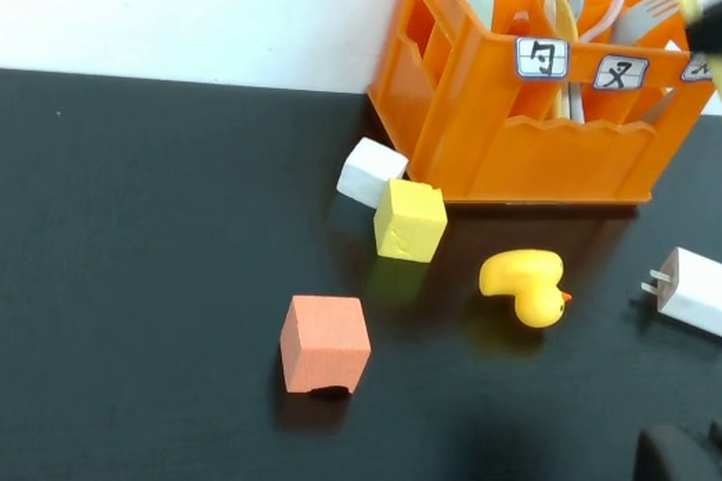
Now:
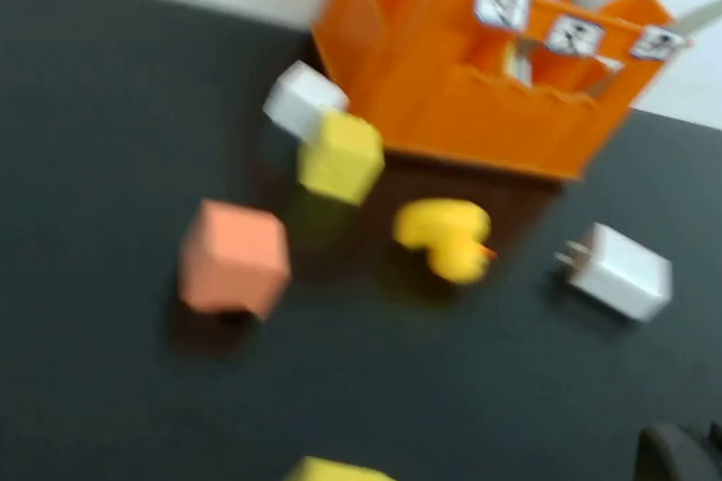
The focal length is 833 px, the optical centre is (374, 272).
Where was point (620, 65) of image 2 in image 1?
[671, 90]
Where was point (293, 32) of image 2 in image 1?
[352, 101]
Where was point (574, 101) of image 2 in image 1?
[630, 130]
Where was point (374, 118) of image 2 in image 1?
[436, 177]
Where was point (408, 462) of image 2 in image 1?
out of view
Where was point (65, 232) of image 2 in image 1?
[170, 339]
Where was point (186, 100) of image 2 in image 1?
[261, 191]
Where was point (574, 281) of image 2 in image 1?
[660, 308]
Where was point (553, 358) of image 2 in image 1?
[647, 390]
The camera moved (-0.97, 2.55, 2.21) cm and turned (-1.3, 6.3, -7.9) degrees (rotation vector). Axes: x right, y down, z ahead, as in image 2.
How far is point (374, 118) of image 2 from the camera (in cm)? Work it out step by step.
Same point in image 1: (436, 177)
Lens distortion: small
Without the rotation = (436, 177) rotated by (1.3, -6.3, 7.9) degrees = (358, 161)
Shift in y = 161 - 118 = 43 px
Pixels from centre = 161 - 272 = -111 px
Depth = (focal length * move down - pixels from centre * move ahead) / shift = (833 * 2.55 - (-111) * 2.21) / 43 = (2124.15 - (-245.31)) / 43 = 2369.46 / 43 = 55.1 cm
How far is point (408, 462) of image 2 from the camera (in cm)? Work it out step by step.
Same point in image 1: out of view, so can't triangulate
Estimated depth ≈ 39.6 cm
